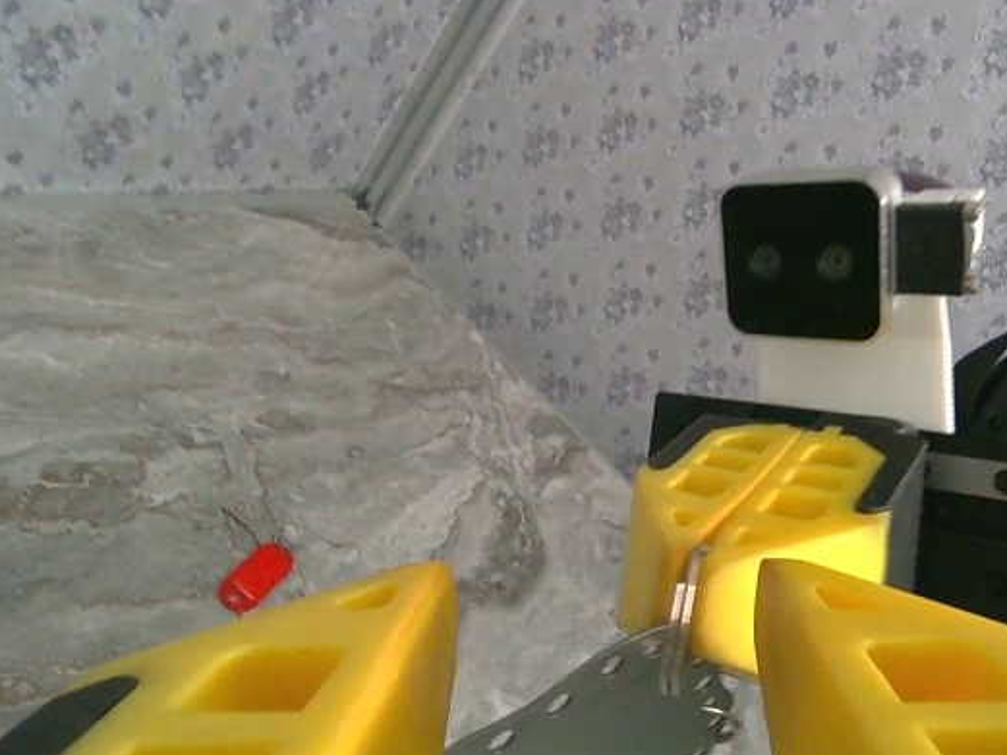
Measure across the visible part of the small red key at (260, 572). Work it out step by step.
Physical span ≈ 4.5 cm
Endpoints: (224, 606), (287, 549)
Span in pixels = sqrt((287 - 224)^2 + (606 - 549)^2) = 85 px
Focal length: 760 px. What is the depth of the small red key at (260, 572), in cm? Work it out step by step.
Depth = focal length * physical span / span in pixels = 760 * 4.5 / 85 = 40.2 cm
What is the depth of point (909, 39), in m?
0.63
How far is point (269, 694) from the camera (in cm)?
7.3
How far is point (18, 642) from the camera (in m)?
0.33
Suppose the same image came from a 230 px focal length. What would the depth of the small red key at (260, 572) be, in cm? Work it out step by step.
Depth = focal length * physical span / span in pixels = 230 * 4.5 / 85 = 12.2 cm
